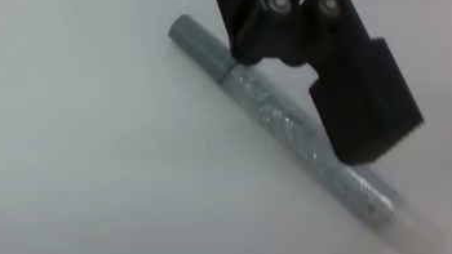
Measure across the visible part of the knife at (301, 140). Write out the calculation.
Actual size ≈ 1.4 cm
Edge pixels: (291, 153), (315, 125)
Size in pixels = √((315 − 291)² + (153 − 125)²) = 37 px
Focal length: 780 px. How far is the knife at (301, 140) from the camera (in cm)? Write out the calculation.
Depth = focal length × actual size / size in pixels = 780 × 1.4 / 37 = 29.5 cm
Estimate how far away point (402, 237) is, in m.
0.282
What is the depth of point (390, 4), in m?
0.335
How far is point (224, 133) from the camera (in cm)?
30.5
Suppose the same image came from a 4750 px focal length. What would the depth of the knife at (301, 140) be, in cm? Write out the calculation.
Depth = focal length × actual size / size in pixels = 4750 × 1.4 / 37 = 179.7 cm
